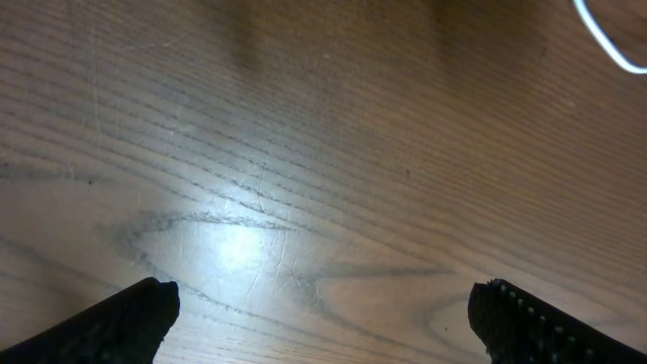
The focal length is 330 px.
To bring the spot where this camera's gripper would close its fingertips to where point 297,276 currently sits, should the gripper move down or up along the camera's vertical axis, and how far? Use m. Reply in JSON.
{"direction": "down", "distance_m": 0.027}

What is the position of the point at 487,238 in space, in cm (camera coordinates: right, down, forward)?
(10.9, 3.8, 22.1)

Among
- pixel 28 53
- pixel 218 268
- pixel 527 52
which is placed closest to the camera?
pixel 28 53

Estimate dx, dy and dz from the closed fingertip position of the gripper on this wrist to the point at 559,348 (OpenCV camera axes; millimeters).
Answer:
(49, 1, -28)

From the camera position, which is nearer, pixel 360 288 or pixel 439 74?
pixel 439 74

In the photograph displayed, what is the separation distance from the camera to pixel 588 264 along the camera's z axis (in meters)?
0.245

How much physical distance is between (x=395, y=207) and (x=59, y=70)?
185 mm

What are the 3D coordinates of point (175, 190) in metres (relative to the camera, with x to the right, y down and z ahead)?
(-0.082, 0.004, 0.178)

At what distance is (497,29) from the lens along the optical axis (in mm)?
165

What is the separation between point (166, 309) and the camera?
0.324 ft

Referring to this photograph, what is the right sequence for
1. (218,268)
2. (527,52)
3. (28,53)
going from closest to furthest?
(28,53), (527,52), (218,268)

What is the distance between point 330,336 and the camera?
0.240 meters

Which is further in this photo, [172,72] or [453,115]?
[453,115]

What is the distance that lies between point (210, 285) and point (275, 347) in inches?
2.84

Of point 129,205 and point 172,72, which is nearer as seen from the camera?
point 172,72

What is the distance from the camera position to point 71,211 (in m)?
0.176

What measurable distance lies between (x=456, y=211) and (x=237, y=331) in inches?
6.64

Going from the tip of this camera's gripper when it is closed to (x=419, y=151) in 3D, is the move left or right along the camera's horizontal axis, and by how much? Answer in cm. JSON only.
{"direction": "right", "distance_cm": 5.4}

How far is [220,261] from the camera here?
0.201m

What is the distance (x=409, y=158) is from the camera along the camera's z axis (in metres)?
0.189

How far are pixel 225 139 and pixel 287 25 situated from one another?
63mm

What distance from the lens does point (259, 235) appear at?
0.646ft

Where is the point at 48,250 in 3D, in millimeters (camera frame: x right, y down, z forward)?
(-157, 38, 183)

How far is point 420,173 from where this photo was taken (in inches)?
7.64

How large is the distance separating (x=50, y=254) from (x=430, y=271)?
0.767 feet

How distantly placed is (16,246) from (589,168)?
0.345m

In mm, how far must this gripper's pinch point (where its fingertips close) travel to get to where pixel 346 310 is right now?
149
